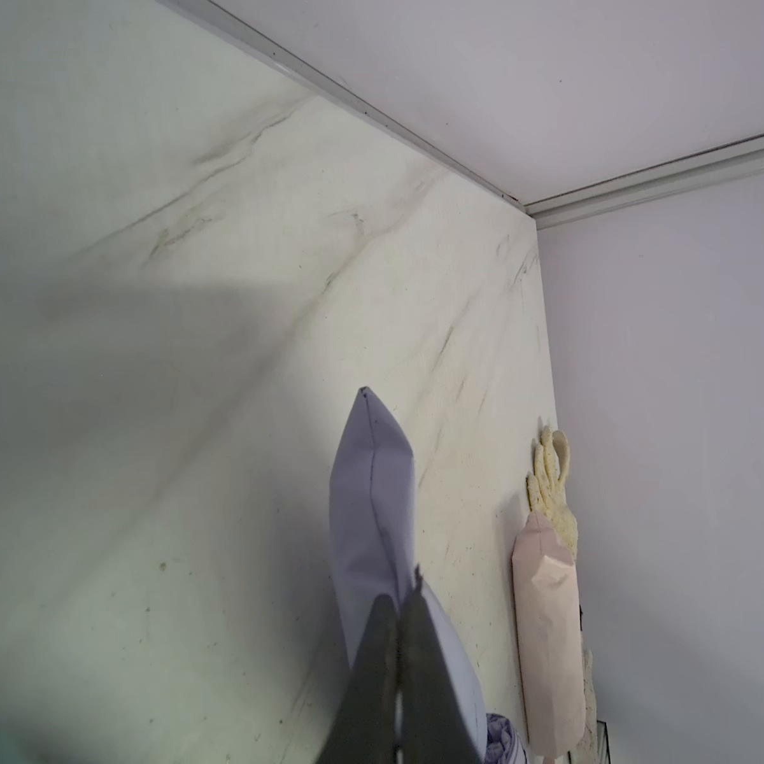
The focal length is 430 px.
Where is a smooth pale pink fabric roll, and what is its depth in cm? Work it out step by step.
Pixel: (544, 568)
Opposite edges: (517, 636), (580, 632)
Size in pixels = sqrt((580 - 517)^2 + (636 - 632)^2) = 63 px
Actual size ≈ 5.2 cm
Distance from the camera = focal length * actual size / size in pixels = 430 * 5.2 / 63 = 35.5 cm
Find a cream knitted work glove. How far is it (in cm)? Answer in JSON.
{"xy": [544, 484], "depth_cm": 44.9}
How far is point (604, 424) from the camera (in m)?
0.60
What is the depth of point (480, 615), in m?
0.30
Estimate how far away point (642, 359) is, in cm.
56.4
